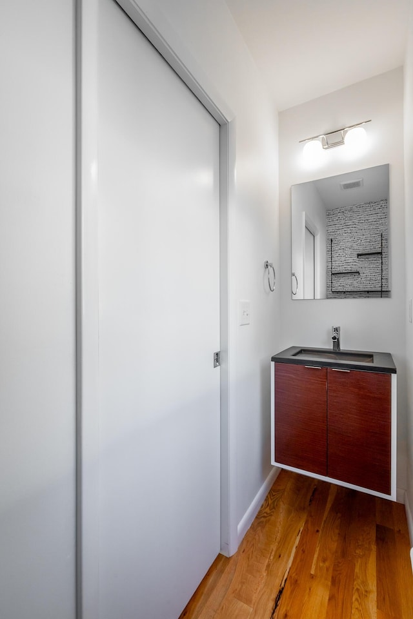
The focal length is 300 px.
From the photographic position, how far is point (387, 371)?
4.87ft

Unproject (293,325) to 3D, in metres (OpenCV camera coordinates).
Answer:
(0.64, 0.12, 2.19)

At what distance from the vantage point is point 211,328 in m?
1.37

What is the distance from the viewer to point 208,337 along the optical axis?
4.43 ft

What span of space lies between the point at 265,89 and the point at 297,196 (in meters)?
0.70

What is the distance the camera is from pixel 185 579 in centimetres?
118

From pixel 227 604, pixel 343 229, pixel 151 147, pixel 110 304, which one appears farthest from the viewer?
pixel 343 229

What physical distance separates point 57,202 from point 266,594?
1.65 meters

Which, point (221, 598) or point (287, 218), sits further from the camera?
point (287, 218)

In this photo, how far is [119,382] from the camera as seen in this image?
2.86 ft

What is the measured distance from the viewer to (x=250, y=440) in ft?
5.61

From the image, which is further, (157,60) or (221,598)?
(221,598)

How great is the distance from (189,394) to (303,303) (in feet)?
4.18

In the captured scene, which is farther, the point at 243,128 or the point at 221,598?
the point at 243,128

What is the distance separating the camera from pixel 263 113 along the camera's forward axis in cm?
190

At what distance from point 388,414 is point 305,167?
1668mm

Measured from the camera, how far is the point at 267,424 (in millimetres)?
1997

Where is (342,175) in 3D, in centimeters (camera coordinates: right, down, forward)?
(90, -89, 198)

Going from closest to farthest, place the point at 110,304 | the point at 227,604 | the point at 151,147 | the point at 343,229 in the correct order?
the point at 110,304 < the point at 151,147 < the point at 227,604 < the point at 343,229

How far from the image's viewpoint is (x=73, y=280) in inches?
28.1

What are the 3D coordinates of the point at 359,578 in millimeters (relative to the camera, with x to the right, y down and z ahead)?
(674, 1185, 1313)

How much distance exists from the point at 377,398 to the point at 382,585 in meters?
0.77

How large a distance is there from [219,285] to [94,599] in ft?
3.73
